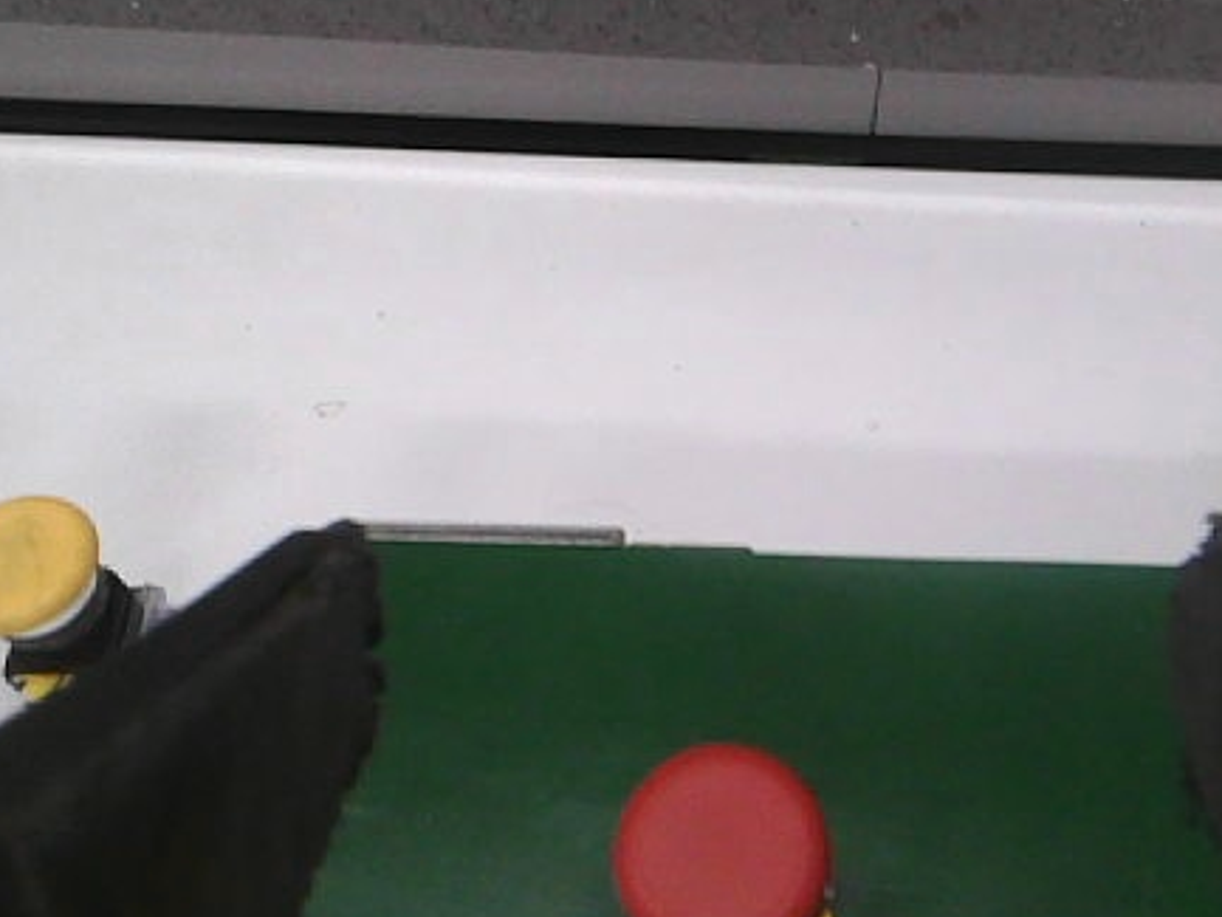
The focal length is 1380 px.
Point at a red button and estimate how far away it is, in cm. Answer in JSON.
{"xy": [726, 833], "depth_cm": 25.4}
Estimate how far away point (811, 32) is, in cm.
47.1
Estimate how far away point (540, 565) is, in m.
0.355
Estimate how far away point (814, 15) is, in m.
0.465
